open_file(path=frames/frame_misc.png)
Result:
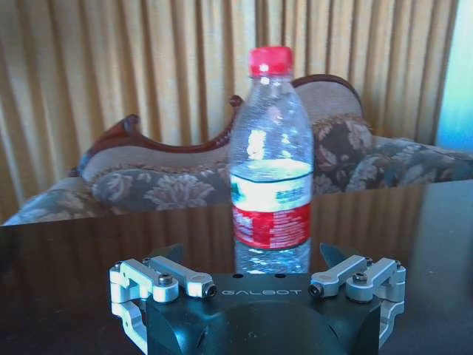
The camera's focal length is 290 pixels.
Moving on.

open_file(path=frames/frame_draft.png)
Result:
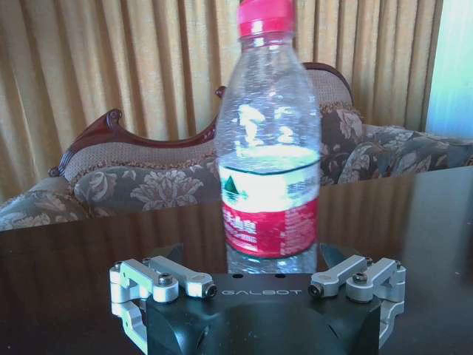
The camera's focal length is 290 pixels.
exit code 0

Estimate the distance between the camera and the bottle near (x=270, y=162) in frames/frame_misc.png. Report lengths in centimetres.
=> 21
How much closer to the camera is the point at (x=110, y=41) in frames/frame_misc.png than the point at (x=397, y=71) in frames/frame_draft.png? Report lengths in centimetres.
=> 54
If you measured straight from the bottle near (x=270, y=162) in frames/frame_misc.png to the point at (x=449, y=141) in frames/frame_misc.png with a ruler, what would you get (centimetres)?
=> 234
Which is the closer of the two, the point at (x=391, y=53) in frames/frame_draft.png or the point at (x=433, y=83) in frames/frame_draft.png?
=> point at (x=433, y=83) in frames/frame_draft.png
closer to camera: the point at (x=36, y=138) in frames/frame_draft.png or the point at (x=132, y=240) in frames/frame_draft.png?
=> point at (x=132, y=240) in frames/frame_draft.png
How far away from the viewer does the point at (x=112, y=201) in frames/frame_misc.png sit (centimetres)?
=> 127
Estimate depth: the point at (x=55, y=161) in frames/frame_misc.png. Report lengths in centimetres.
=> 199
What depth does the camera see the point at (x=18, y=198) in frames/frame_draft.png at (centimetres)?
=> 112
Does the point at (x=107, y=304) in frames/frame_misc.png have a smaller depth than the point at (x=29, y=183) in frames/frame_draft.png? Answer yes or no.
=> yes
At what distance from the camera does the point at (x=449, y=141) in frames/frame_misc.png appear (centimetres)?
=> 202
